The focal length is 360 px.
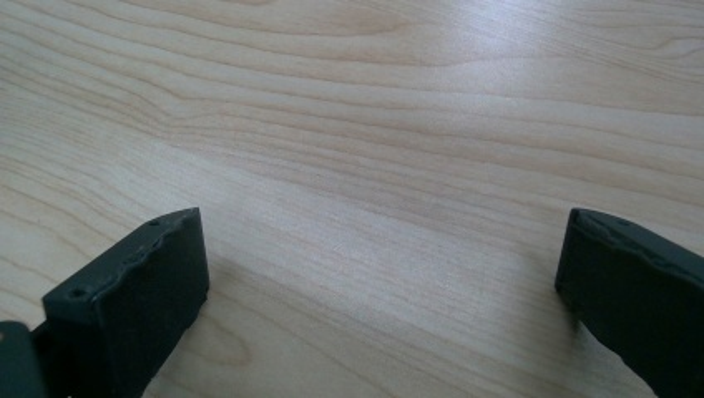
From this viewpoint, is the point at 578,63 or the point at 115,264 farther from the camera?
the point at 578,63

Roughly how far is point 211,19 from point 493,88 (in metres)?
0.11

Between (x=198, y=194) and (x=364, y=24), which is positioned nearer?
(x=198, y=194)

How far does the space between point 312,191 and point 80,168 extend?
74 mm

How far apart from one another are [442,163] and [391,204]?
0.073 feet

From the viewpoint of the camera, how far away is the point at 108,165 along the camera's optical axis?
0.11m

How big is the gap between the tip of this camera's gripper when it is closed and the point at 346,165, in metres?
0.02

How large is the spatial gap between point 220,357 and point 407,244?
0.06 metres

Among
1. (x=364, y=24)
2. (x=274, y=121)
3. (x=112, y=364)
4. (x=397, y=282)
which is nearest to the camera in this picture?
(x=112, y=364)

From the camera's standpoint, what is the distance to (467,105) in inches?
4.90

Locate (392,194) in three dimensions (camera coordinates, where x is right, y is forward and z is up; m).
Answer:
(0.012, 0.109, 0.001)

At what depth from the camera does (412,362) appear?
8.9cm

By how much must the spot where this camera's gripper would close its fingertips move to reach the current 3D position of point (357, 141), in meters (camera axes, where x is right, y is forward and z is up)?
(-0.007, 0.005, 0.025)

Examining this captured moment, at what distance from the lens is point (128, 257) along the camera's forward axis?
6.2cm

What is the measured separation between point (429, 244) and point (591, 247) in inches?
1.57

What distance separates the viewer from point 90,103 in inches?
4.89

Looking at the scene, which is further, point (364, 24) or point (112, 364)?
point (364, 24)

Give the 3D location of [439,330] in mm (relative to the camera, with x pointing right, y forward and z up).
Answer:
(22, 92, -34)

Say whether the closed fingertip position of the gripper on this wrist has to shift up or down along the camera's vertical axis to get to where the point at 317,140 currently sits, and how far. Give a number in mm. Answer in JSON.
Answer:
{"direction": "up", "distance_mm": 26}

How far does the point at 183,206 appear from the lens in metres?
0.11

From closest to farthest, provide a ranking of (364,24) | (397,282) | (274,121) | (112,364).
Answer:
(112,364) → (397,282) → (274,121) → (364,24)

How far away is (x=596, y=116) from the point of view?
0.12 m

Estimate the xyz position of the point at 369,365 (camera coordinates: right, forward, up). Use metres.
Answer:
(0.004, 0.088, -0.041)

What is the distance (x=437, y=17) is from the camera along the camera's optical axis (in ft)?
0.47

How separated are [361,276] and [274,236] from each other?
0.03 metres

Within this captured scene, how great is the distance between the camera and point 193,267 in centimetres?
7.9

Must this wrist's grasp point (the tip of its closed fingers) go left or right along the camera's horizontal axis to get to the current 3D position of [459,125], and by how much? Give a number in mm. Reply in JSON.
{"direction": "right", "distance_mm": 27}
